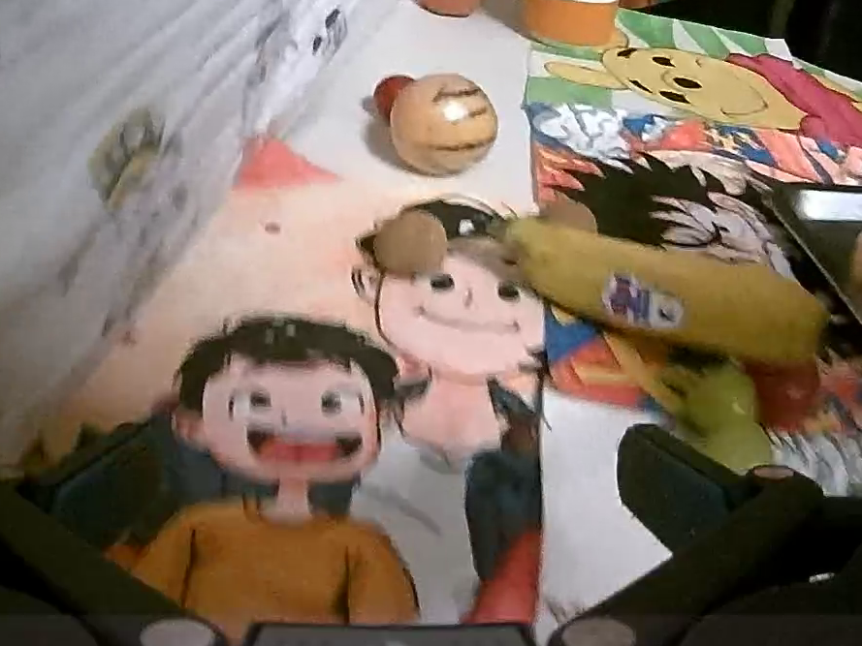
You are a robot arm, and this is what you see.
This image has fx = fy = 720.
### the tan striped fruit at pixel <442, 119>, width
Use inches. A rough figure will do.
2 in.

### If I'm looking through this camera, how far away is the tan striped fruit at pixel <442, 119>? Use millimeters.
350 mm.

